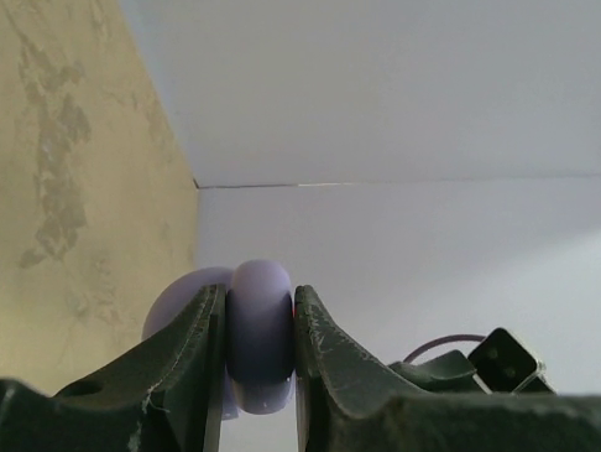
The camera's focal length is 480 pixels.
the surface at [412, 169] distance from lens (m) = 1.00
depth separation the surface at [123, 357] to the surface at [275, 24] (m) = 0.53
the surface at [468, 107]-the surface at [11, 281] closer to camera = surface at [11, 281]
